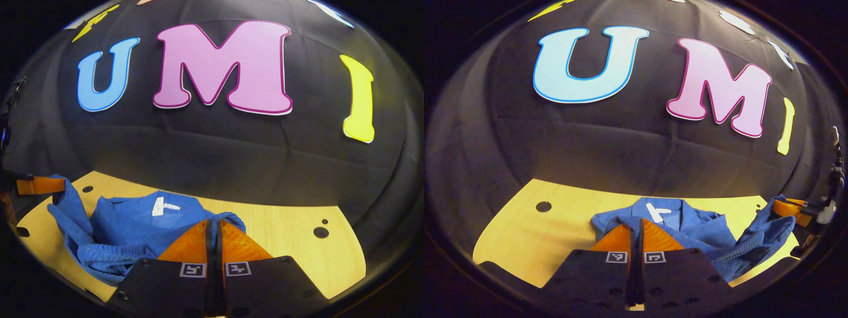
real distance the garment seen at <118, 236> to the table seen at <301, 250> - 45 centimeters
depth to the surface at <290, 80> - 27 centimeters
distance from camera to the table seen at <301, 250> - 25 centimeters
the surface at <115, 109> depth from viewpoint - 38 centimeters
